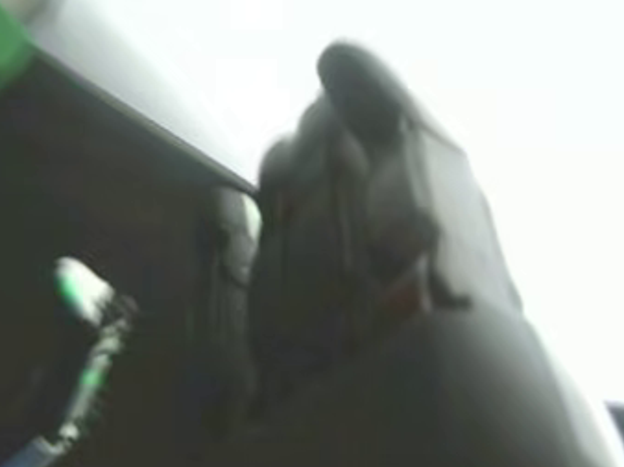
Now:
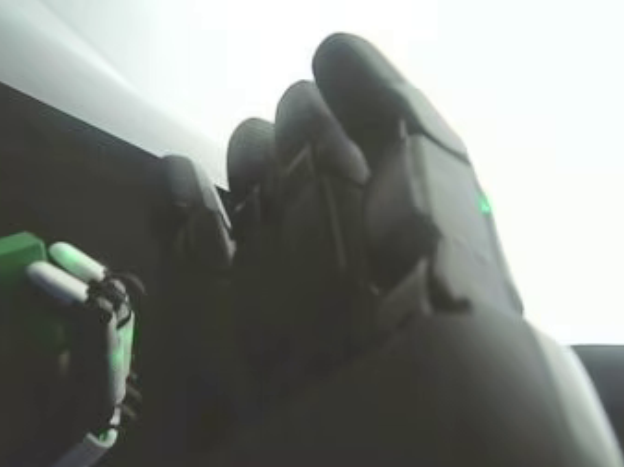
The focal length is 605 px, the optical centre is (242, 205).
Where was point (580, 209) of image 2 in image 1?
out of view
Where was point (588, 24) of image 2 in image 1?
out of view
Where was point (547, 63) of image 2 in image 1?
out of view
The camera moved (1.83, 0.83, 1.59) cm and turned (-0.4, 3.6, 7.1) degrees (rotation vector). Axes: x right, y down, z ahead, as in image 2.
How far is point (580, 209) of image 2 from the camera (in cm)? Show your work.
Same point in image 1: out of view, so can't triangulate
Estimated depth ≈ 55.9 cm
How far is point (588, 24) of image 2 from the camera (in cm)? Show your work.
Same point in image 1: out of view, so can't triangulate
Estimated depth ≈ 43.3 cm
